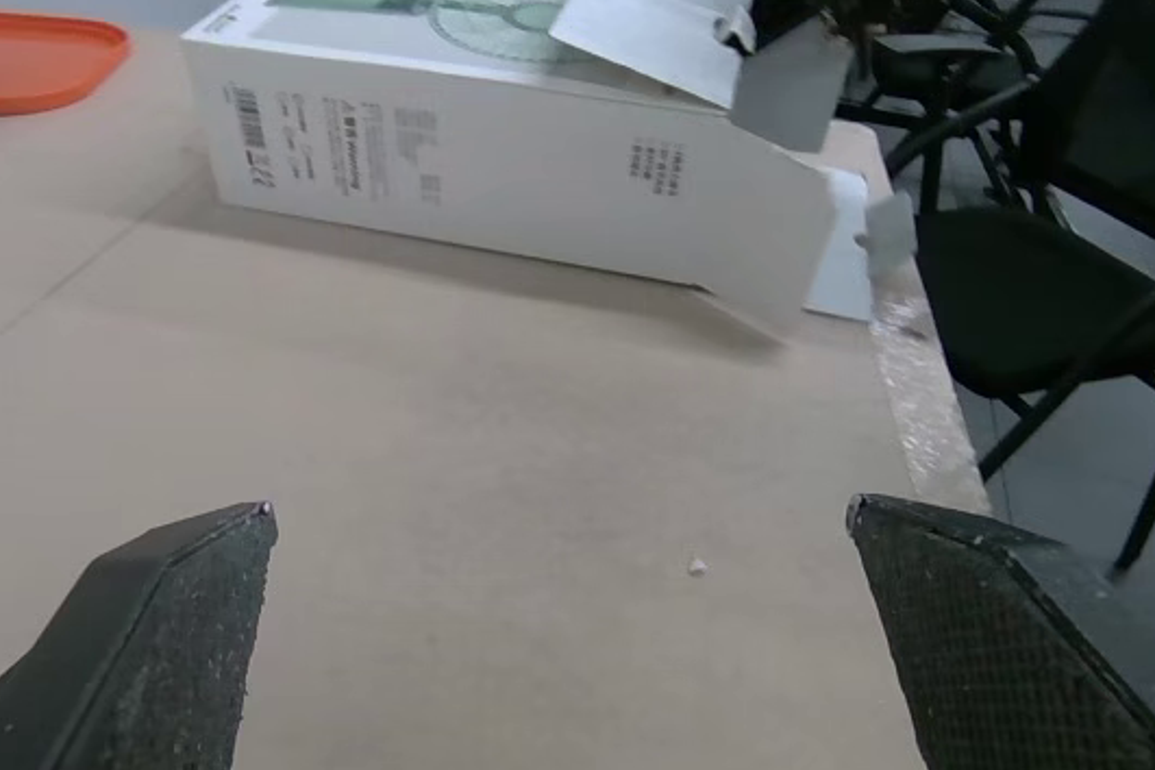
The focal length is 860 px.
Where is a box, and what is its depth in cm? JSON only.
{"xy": [388, 92], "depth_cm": 38.0}
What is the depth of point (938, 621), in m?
0.083
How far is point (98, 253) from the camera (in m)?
0.388
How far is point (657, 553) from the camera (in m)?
0.274
